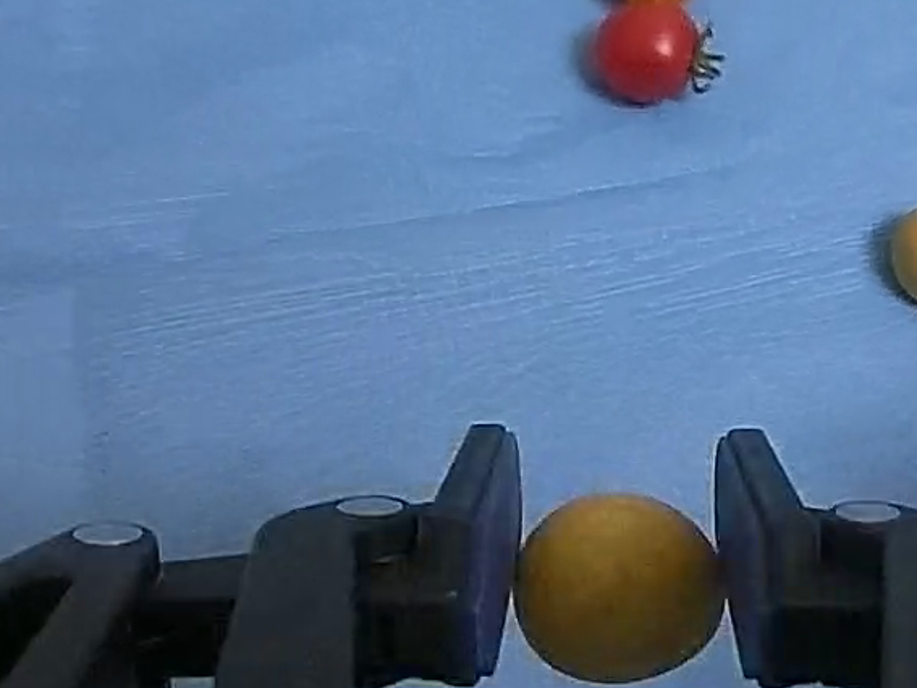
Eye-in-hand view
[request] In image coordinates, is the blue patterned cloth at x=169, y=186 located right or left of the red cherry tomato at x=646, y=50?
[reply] left
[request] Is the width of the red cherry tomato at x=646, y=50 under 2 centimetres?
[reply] no
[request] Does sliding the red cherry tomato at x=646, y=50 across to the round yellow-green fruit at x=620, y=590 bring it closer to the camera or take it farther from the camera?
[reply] closer
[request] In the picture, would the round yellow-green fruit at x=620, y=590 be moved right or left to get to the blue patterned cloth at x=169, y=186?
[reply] left
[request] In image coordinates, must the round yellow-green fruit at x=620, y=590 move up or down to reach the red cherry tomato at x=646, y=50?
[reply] up
